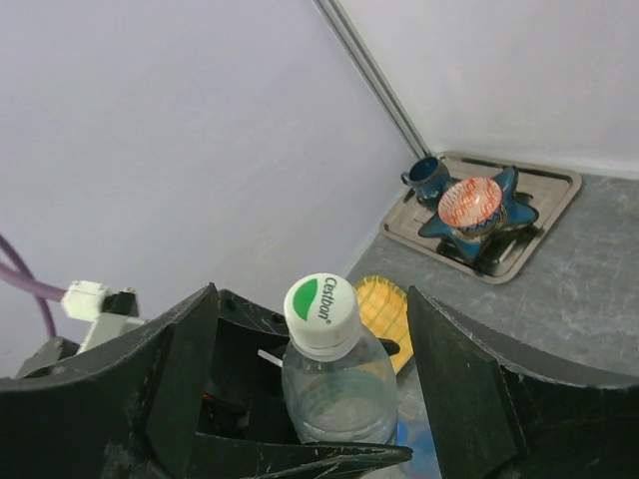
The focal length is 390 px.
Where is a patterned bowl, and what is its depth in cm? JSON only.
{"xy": [471, 209], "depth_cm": 72.7}
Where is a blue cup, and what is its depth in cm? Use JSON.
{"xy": [429, 175], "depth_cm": 87.6}
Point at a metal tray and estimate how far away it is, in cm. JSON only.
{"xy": [549, 189], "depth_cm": 70.6}
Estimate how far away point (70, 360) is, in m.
0.08
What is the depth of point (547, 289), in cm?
60.6
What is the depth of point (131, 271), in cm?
70.6
